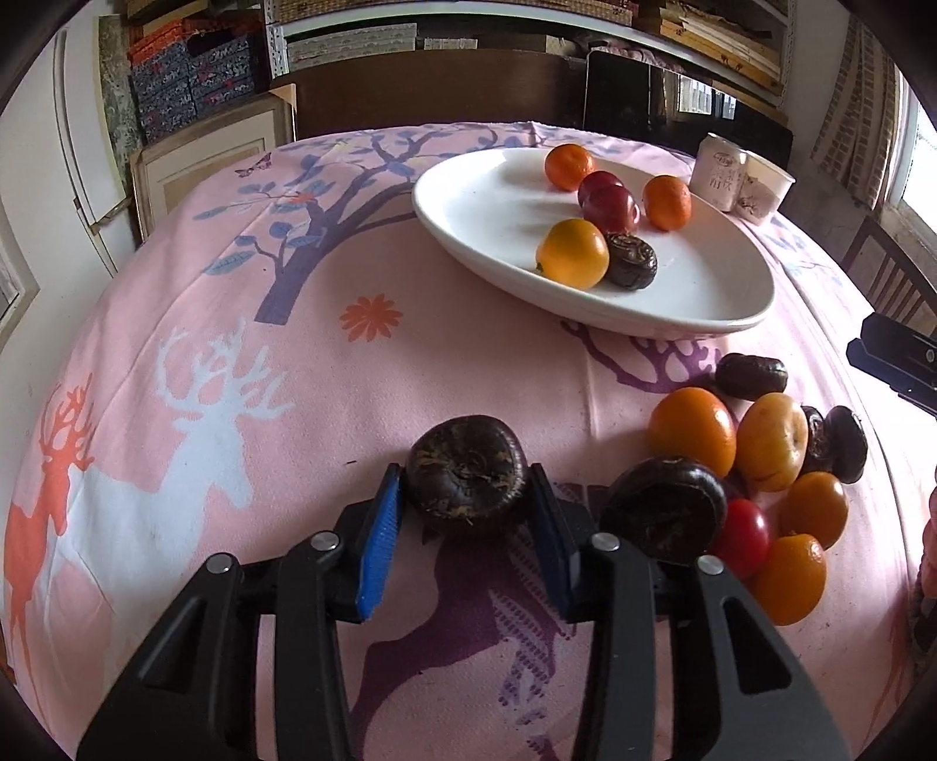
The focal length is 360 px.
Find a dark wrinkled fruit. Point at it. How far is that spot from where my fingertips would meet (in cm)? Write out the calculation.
Where the fingertips would meet: pixel (463, 479), depth ≈ 13.1 cm
Dark wrinkled fruit: pixel (467, 469), depth ≈ 10.9 cm
Ahead = object depth − fingertip depth = 10.9 − 13.1 = -2.2 cm
Right of the fingertips ≈ 0.1 cm
Down from the fingertips ≈ -0.9 cm
Total distance = √(ahead² + right² + down²) = √((-2.2)² + 0.1² + (-0.9)²) = 2.4 cm
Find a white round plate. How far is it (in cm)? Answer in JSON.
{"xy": [489, 207], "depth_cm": 24.6}
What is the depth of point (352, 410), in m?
0.14
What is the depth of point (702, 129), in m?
1.37
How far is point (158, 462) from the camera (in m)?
0.12
